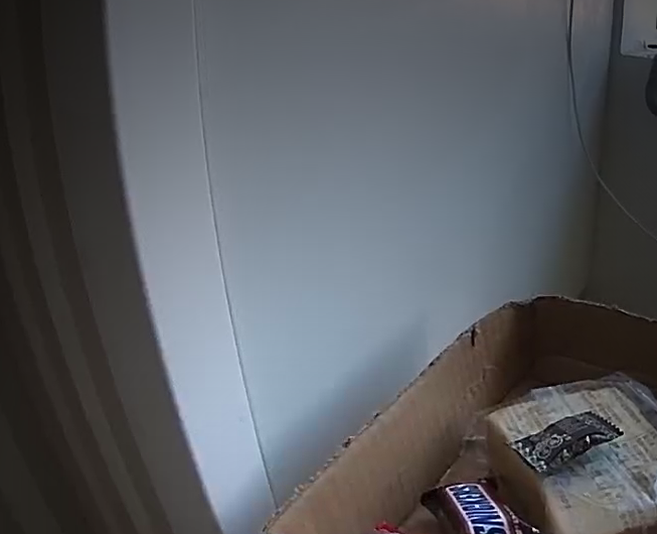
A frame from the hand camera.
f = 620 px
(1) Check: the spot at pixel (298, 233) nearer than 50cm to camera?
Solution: yep
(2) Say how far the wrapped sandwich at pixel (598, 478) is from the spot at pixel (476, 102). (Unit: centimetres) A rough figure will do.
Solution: 25cm
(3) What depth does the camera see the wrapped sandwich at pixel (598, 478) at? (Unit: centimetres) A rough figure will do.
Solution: 24cm
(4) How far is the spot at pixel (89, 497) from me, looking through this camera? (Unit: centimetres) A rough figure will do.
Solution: 32cm
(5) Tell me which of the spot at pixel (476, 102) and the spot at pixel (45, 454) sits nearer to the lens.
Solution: the spot at pixel (45, 454)
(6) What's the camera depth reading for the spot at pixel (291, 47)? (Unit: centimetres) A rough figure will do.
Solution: 24cm
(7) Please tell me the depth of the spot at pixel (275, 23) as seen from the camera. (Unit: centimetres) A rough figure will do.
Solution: 23cm
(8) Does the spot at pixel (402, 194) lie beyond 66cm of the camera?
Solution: nope
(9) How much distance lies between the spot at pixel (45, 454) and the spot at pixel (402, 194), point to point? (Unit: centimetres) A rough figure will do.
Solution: 24cm
